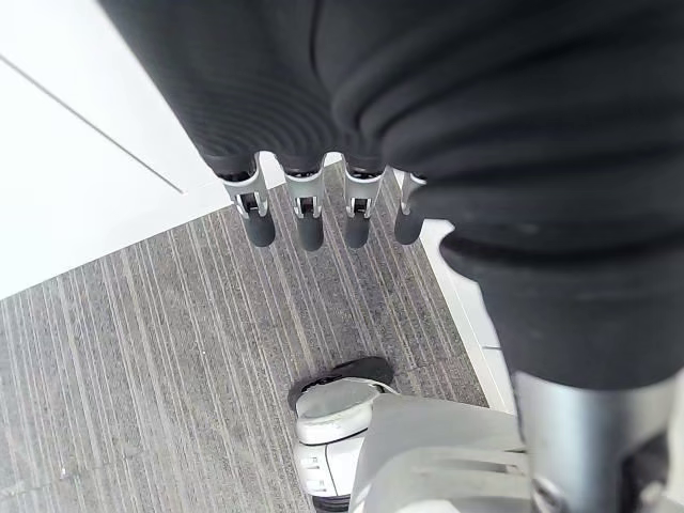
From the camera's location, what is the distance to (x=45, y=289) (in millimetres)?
703

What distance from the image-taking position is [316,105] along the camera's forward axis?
0.077 meters

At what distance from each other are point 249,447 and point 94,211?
507 mm

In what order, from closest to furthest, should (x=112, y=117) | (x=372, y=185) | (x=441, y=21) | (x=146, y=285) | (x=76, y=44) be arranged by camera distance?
1. (x=441, y=21)
2. (x=372, y=185)
3. (x=76, y=44)
4. (x=112, y=117)
5. (x=146, y=285)

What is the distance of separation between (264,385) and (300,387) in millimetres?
72

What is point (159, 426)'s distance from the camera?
63.4 cm

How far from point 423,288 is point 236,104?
57.0cm

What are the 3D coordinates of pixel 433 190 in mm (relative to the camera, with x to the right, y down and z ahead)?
(17, -16, 69)

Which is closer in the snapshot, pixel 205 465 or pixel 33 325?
pixel 205 465

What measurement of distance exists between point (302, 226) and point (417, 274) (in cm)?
45.5

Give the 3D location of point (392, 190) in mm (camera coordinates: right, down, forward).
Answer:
(81, -153, 650)

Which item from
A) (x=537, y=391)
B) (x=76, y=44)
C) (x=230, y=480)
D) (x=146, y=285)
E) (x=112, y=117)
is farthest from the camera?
(x=146, y=285)

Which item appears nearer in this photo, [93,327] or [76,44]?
[76,44]

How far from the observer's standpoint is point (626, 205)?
5.1 cm

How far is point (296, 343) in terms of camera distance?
2.073 ft

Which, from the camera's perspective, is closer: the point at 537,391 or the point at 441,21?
the point at 441,21

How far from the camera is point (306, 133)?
0.089m

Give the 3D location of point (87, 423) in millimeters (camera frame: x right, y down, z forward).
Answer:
(-536, 317, 649)

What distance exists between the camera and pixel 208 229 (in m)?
0.685

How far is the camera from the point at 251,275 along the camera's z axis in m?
0.661

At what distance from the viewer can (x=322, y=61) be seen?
0.061 meters

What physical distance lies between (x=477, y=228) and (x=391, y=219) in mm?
587

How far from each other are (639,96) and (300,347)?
62.8cm
